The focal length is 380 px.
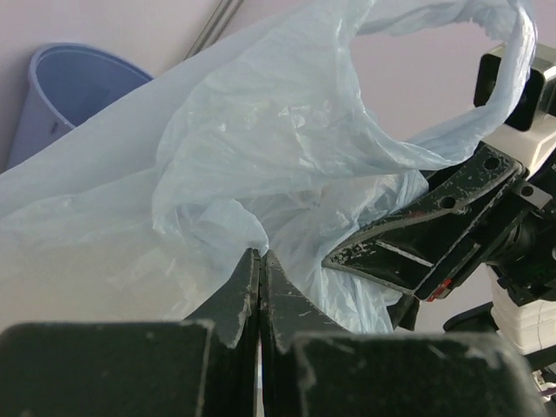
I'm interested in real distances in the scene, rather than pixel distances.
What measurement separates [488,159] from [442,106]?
0.614 meters

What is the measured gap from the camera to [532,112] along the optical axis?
22.1 cm

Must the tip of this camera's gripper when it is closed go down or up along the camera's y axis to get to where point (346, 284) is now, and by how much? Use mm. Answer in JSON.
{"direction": "down", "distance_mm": 26}

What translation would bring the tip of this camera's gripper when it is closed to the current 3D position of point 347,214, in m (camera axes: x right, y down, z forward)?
(0.046, -0.016, 0.066)

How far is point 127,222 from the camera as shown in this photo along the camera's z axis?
0.181 meters

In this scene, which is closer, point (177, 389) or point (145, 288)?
point (177, 389)

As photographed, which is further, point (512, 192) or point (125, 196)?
point (512, 192)

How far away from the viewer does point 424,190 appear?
0.758 ft

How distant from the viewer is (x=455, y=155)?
0.220m

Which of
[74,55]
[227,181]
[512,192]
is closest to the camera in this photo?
[227,181]

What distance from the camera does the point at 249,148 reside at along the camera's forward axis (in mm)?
176

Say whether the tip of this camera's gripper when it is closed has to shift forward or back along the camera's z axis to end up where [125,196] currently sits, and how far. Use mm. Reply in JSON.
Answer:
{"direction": "forward", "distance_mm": 33}

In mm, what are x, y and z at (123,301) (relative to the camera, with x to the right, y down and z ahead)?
(-78, 47, 184)

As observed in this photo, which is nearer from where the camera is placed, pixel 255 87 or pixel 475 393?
pixel 475 393

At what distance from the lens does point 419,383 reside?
31mm

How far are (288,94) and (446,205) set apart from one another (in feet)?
0.375

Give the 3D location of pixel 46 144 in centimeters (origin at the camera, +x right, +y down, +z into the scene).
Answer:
(-28.8, -7.9, 45.0)

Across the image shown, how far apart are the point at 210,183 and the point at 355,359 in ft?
0.486

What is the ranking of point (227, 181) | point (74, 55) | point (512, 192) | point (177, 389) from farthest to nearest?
point (74, 55), point (512, 192), point (227, 181), point (177, 389)

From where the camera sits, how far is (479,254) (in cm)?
23.6

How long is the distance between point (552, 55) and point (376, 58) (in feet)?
1.974

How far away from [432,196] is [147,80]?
1.794ft

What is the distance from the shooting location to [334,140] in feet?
0.588

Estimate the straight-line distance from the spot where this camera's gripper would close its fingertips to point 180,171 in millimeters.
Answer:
58

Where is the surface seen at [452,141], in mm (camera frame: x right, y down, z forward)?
(101, -39, 223)

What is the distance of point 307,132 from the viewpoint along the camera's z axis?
0.178 meters

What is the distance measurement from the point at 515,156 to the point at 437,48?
0.599 metres
